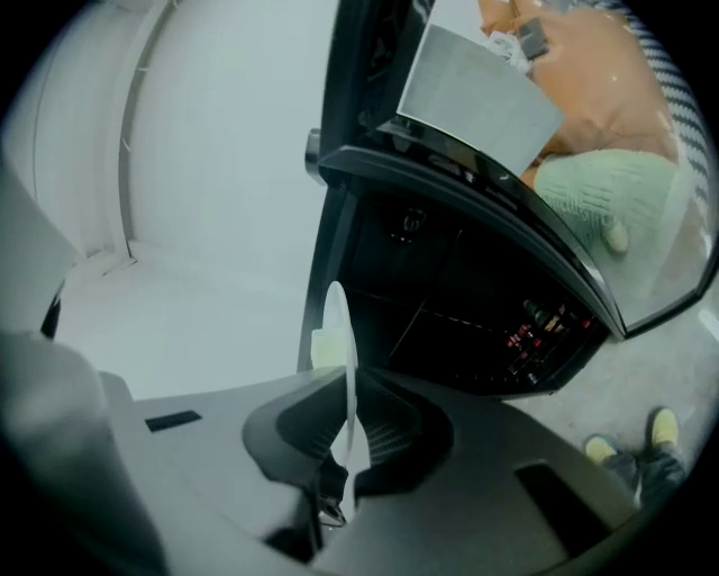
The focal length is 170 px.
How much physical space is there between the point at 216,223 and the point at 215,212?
5.5cm

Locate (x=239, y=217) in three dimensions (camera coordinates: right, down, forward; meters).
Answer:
(-0.538, -0.305, 0.643)

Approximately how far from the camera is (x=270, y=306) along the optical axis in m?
0.84

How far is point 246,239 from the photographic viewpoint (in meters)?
0.69

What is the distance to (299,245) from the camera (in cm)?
69.5

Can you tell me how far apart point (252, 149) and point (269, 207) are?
264 mm

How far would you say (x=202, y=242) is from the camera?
694 millimetres

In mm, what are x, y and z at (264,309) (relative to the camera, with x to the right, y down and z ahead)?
(-516, 134, 851)

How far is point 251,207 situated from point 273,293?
0.42 metres

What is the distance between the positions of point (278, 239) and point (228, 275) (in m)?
0.38

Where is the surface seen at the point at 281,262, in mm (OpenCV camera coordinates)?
(-356, -103, 732)

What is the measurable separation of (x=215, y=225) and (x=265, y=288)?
0.41 meters

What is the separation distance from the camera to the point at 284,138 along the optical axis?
1.645ft

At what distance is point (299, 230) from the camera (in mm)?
666

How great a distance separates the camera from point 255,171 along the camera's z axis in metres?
0.56

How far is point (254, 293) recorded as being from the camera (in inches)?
31.80

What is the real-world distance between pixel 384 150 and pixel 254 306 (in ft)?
3.22

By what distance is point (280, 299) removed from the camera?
32.23 inches
